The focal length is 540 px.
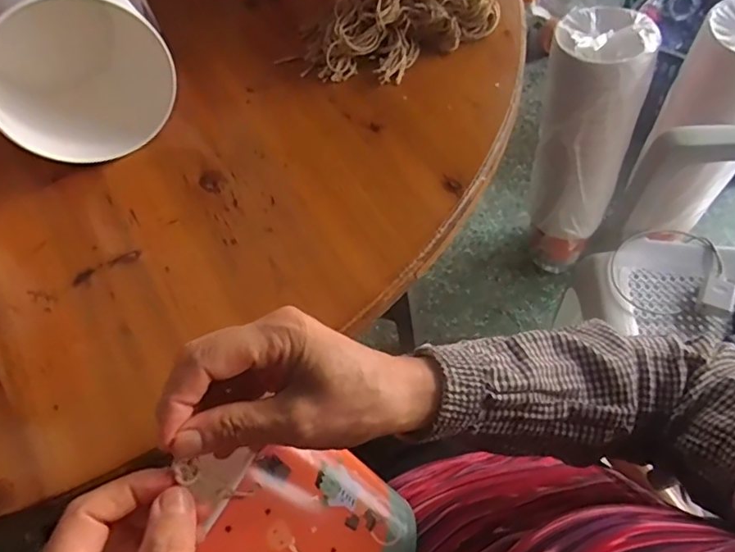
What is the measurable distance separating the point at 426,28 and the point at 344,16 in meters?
0.10

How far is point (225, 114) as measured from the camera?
2.070ft

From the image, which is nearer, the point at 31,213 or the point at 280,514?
the point at 280,514

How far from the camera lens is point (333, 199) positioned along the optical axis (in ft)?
1.78

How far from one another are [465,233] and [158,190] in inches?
38.75

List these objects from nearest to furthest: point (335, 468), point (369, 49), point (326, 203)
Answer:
1. point (335, 468)
2. point (326, 203)
3. point (369, 49)

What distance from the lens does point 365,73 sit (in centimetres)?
63.5

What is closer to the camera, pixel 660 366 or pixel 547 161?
pixel 660 366

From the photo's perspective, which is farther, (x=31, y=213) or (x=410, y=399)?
(x=31, y=213)

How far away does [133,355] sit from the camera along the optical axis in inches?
18.63

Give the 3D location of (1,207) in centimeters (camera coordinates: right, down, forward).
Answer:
(-37.3, -6.9, 59.8)

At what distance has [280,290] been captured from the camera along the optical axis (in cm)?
48.8

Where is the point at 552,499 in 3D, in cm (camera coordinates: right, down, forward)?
(13.1, 15.7, 36.6)

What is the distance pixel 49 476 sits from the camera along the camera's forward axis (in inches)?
16.88

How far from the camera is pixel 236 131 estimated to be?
1.999ft

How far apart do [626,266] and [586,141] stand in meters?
0.28

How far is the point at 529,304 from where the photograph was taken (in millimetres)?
1292

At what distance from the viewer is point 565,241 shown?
1212mm

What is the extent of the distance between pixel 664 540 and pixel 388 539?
16.6cm

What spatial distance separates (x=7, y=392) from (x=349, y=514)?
31.8cm

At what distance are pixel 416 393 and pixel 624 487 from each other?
217 millimetres

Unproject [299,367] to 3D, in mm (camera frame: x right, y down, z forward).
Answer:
(-30, 42, 250)

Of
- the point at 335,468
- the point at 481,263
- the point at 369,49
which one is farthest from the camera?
the point at 481,263
